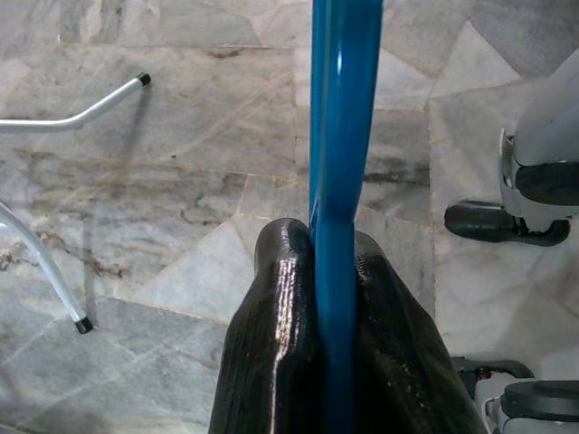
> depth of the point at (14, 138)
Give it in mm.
The distance from the camera to the point at (14, 138) is 972 mm.
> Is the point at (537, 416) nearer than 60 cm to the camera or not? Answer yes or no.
Yes
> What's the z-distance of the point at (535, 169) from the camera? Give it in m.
The distance between the lens and the point at (535, 169) is 0.348 m.
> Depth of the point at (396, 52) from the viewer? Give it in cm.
The range from the camera to the point at (396, 52) is 80.1 cm.
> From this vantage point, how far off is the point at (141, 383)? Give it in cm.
The point at (141, 383) is at a depth of 74.2 cm.
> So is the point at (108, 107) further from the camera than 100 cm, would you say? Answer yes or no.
No
